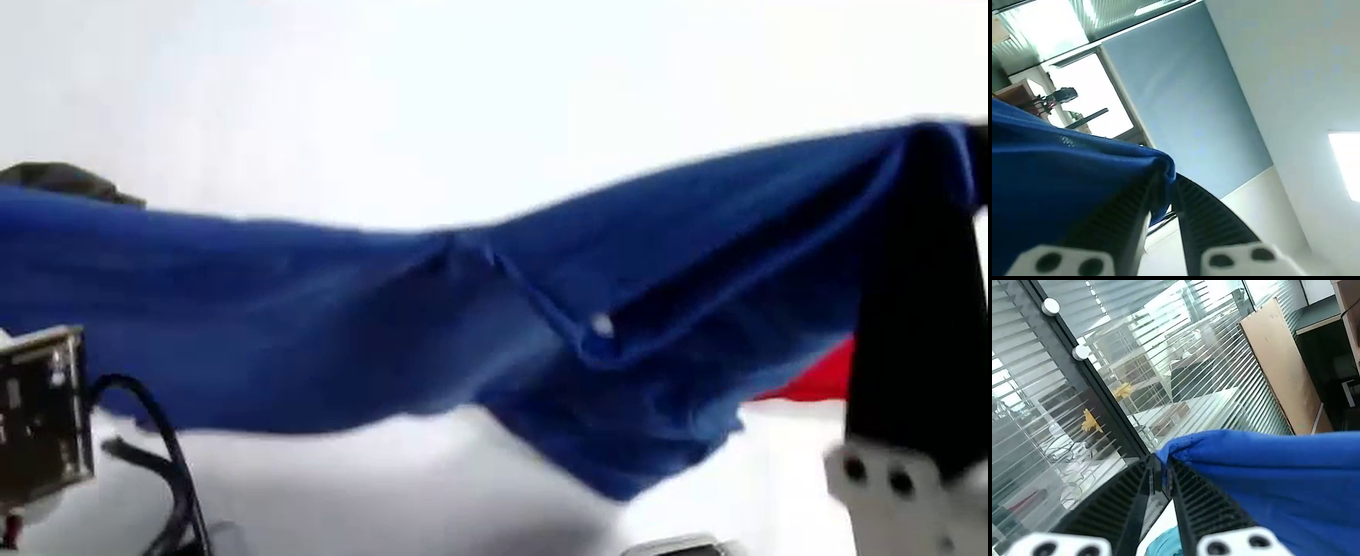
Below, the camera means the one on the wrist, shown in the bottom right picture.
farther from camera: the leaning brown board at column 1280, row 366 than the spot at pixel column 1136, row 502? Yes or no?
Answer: yes
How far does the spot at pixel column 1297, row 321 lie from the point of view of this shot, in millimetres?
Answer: Depth: 2276 millimetres.
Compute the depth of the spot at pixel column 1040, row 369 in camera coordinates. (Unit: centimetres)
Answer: 56.3 centimetres from the camera.
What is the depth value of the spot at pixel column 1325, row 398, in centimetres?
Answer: It's about 211.9 centimetres away.
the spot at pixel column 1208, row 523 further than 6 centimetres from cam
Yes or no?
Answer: yes
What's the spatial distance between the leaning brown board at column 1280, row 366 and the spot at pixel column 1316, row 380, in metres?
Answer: Somewhere around 0.638 metres.
